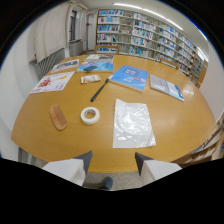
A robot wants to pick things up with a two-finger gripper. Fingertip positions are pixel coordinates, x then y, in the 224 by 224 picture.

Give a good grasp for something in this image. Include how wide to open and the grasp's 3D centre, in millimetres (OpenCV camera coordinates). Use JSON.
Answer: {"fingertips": [[78, 118], [102, 113]], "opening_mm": 87, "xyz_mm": [-77, 13, 308]}

